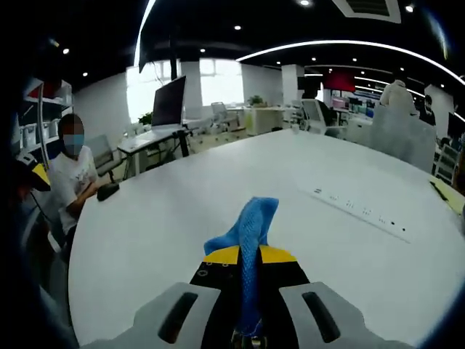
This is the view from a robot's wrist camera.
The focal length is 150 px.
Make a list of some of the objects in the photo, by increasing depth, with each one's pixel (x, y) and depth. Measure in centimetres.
- white desk: [131, 146]; 47.5 cm
- black monitor: [169, 98]; 59.2 cm
- office chair: [317, 118]; 163.9 cm
- green potted plant: [146, 118]; 207.7 cm
- white desk: [258, 121]; 344.1 cm
- office chair: [221, 122]; 376.0 cm
- green potted plant: [257, 101]; 377.1 cm

